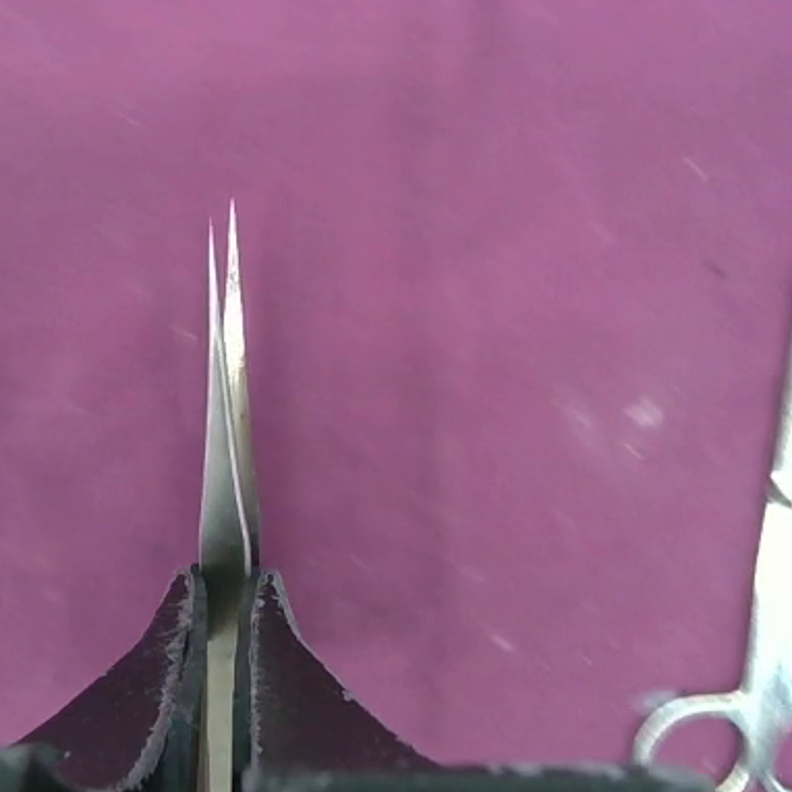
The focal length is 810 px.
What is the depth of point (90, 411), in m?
0.146
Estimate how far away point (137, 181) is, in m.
0.136
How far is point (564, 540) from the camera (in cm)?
15.5
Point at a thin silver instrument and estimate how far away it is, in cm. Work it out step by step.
Position in the image: (229, 523)
Edges: (200, 520), (258, 520)
Size in the image = 258 − 200 = 58 px
True size ≈ 1.1 cm
Depth = focal length × true size ÷ size in the image = 810 × 1.1 ÷ 58 = 15.4 cm
